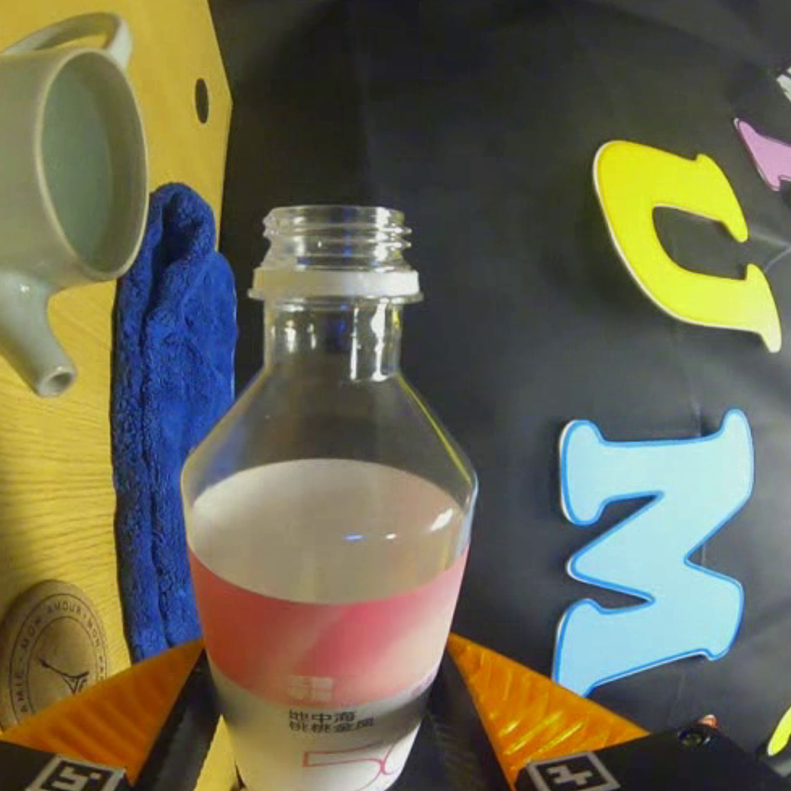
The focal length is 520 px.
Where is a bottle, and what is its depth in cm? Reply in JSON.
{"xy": [325, 481], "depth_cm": 7.9}
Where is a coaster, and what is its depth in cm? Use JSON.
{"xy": [52, 634], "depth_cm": 14.4}
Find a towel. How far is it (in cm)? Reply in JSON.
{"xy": [175, 295], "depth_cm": 25.9}
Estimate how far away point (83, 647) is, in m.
0.16
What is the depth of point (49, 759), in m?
0.06
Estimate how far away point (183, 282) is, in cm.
26.3
